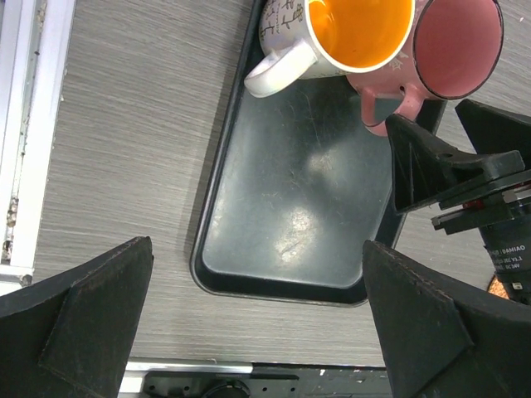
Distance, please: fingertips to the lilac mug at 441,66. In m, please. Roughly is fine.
0.29 m, roughly.

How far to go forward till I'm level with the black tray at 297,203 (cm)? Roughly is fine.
About 18 cm along the axis.

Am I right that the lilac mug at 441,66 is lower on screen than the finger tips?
No.

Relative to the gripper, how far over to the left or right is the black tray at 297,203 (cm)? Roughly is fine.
It's 4 cm right.

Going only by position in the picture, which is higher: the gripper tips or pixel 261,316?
In the picture, the gripper tips appear higher than pixel 261,316.

